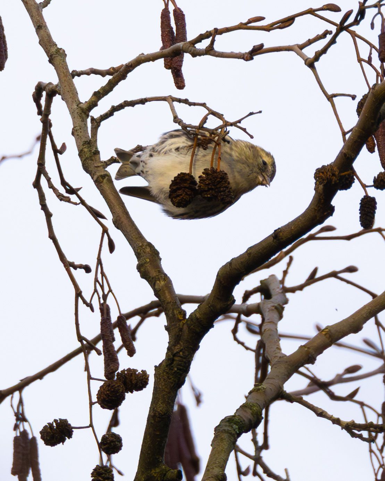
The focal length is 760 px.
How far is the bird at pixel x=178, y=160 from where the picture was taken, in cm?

45.7 cm.

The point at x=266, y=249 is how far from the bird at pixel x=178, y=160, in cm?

17.1 cm.

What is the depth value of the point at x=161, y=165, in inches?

18.3 in.

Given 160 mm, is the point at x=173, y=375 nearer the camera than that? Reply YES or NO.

NO.

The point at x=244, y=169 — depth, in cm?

47.3 cm.

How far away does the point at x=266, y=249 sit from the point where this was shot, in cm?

29.8 cm.

